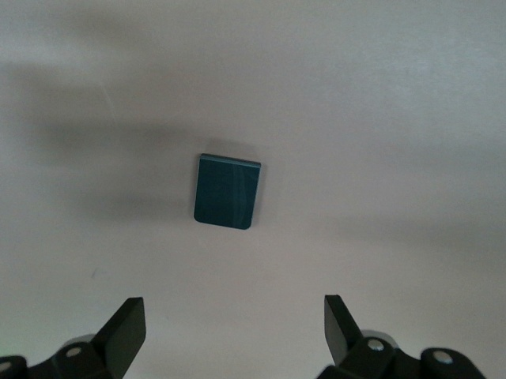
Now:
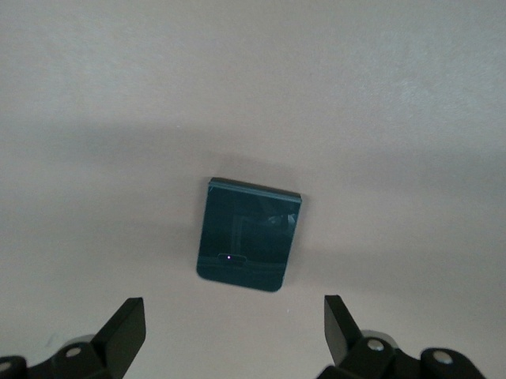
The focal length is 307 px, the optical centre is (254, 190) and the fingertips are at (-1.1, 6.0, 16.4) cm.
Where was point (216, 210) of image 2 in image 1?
[205, 175]
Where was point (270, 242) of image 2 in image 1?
[241, 195]
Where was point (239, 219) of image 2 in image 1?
[220, 181]
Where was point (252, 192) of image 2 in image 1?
[228, 162]
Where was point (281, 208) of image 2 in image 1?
[248, 172]
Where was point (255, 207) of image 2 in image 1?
[230, 172]
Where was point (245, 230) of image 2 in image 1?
[225, 188]
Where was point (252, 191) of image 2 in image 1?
[228, 161]
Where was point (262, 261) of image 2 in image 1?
[236, 208]
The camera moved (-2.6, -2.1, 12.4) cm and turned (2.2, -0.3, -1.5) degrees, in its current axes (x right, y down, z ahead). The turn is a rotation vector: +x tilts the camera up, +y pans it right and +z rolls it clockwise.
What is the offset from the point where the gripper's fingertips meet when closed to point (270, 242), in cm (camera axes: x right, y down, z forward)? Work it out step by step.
Match in image 1: (241, 195)
Lens distortion: small
Corrected for the turn = (241, 195) rotated by (-2.2, 0.3, 1.5) degrees = (242, 206)
Parallax in y = 206 − 242 = -36 px
Pixels from centre = 206 − 190 = 16 px
Depth = (focal length × move down − pixels from centre × move ahead) ÷ parallax = (307 × (-2.1) − 16 × 12.4) ÷ (-36) = (-644.7 − 198.4) ÷ (-36) = -843.1 ÷ (-36) = 23.4 cm
Right of the camera = (x − centre x) × depth ÷ focal length = (270 − 254) × 23.4 ÷ 307 = 1.2 cm
Down from the camera = (y − centre y) × depth ÷ focal length = (242 − 190) × 23.4 ÷ 307 = 4.0 cm
From the fingertips = (right, down, depth) − fingertips = (1.2, 4.0, 23.4) − (-1.1, 6.0, 16.4) = (2.3, -2.0, 7.0) cm
Is that point where the fingertips would close? no
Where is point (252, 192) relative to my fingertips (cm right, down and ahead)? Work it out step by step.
Match in image 1: (228, 162)
Lens distortion: small
Corrected for the turn = (228, 162) rotated by (-2.2, 0.3, 1.5) degrees = (230, 173)
Parallax in x = 230 − 252 = -22 px
Pixels from centre = 230 − 254 = -24 px
Depth = (focal length × move right − pixels from centre × move ahead) ÷ parallax = (307 × (-2.6) − (-24) × 12.4) ÷ (-22) = (-798.2 − (-297.6)) ÷ (-22) = -500.6 ÷ (-22) = 22.8 cm
Right of the camera = (x − centre x) × depth ÷ focal length = (252 − 254) × 22.8 ÷ 307 = -0.1 cm
Down from the camera = (y − centre y) × depth ÷ focal length = (192 − 190) × 22.8 ÷ 307 = 0.1 cm
From the fingertips = (right, down, depth) − fingertips = (-0.1, 0.1, 22.8) − (-1.1, 6.0, 16.4) = (1.0, -5.9, 6.4) cm
Is that point where the fingertips would close? no
